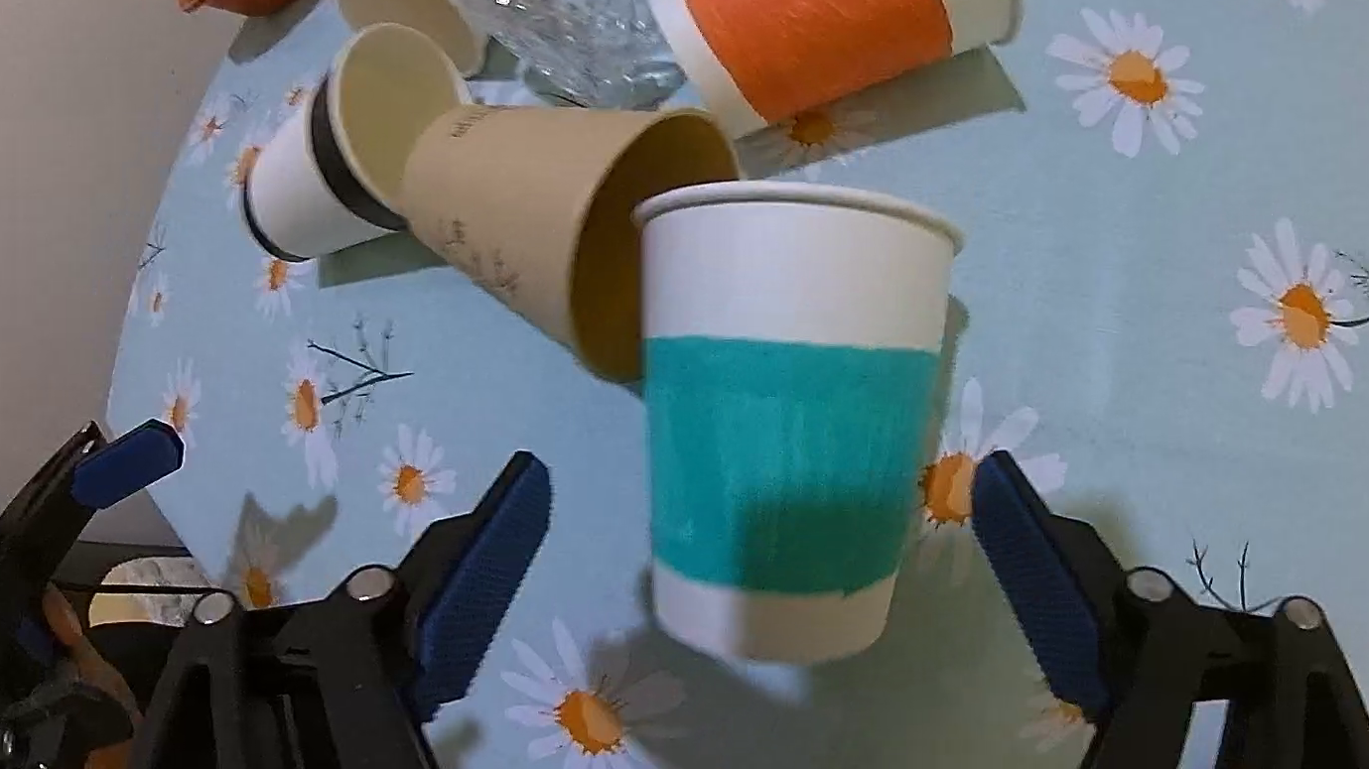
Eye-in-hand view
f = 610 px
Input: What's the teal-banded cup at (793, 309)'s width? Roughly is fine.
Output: I'd put it at 0.06 m.
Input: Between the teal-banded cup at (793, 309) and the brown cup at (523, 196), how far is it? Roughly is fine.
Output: 0.07 m or so.
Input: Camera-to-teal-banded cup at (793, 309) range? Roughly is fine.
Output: It's roughly 0.11 m from the lens.
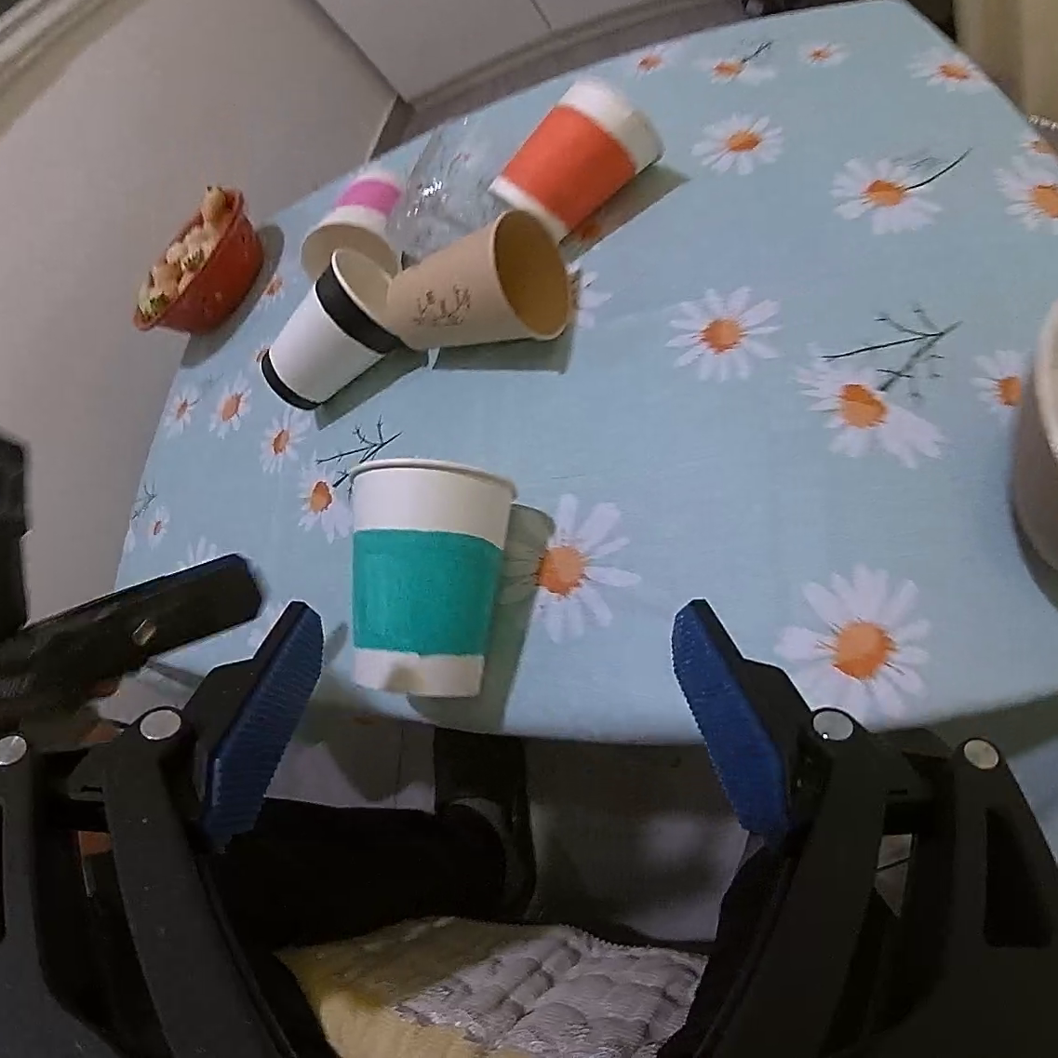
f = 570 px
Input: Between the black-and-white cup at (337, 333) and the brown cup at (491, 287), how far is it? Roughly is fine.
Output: 0.11 m or so.
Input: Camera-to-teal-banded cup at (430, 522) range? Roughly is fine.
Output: It's roughly 0.22 m from the lens.
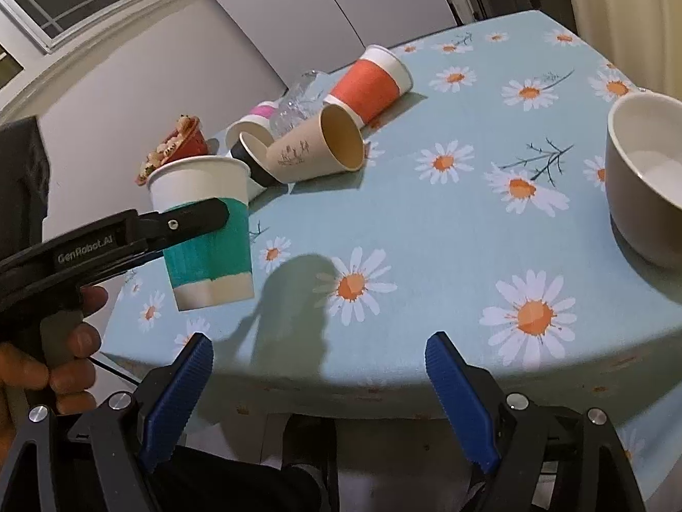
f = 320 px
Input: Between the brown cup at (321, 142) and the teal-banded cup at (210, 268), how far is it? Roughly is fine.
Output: 0.15 m or so.
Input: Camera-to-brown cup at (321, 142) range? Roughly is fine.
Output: It's roughly 0.27 m from the lens.
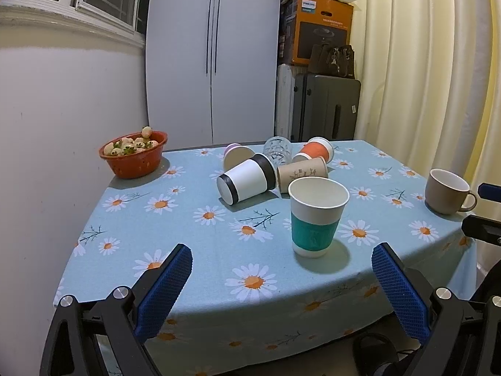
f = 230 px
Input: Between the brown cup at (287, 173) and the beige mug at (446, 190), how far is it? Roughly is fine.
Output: 0.32 m or so.
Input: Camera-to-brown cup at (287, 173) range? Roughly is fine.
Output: It's roughly 0.41 m from the lens.
